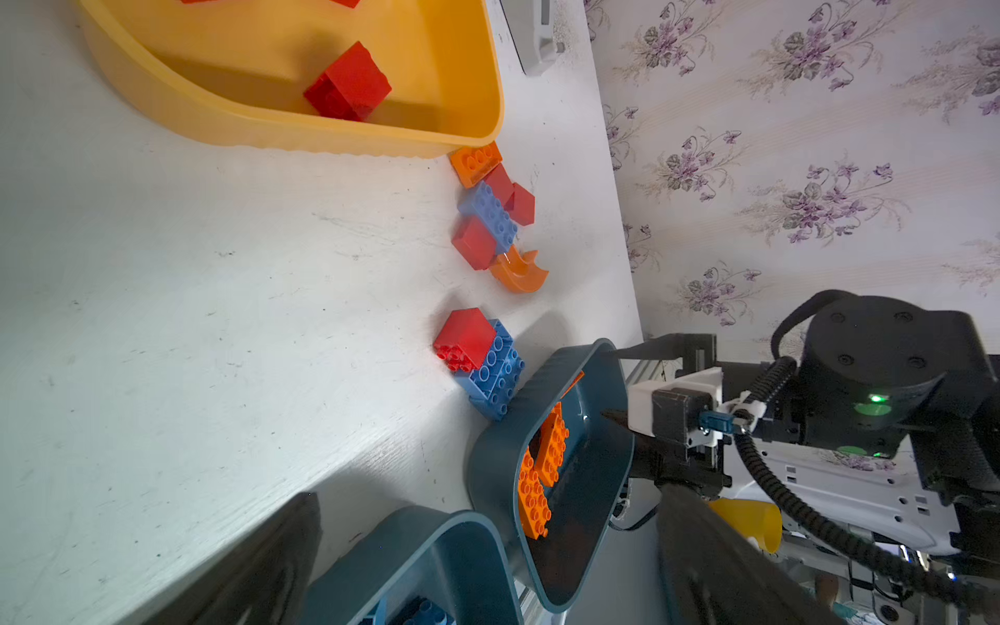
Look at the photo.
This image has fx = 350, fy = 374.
Forward gap along the tool axis between gripper tips and the yellow tub at 216,66?
Answer:
Close to 17.0 centimeters.
gripper-frame offset to the blue brick at 480,204?
Answer:
0.9 centimeters to the left, 2.1 centimeters up and 27.7 centimeters forward in the hand's frame.
The gripper should point straight at the yellow tub at 216,66. How far must it move in each in-plane direction?
Answer:
Approximately 15.1 centimeters to the left and 11.3 centimeters up.
